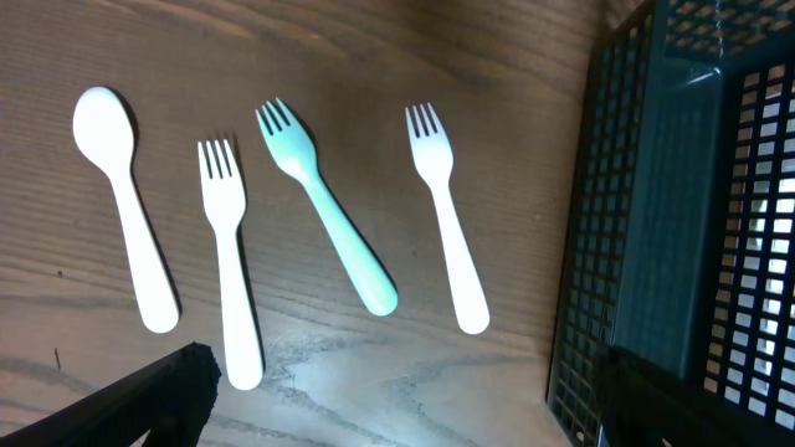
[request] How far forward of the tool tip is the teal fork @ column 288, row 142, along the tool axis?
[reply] 0.181 m
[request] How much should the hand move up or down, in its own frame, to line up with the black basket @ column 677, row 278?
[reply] 0.090 m down
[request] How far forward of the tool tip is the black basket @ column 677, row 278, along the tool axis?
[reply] 0.171 m
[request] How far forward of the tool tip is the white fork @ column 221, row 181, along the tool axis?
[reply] 0.173 m
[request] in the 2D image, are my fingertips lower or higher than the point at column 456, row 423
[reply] higher
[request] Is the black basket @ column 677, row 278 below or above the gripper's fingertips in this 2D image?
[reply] above
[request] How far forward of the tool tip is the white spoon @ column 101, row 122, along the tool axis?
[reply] 0.182 m
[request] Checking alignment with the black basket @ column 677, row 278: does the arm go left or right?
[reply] right
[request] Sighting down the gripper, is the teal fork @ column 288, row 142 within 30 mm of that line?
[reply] no
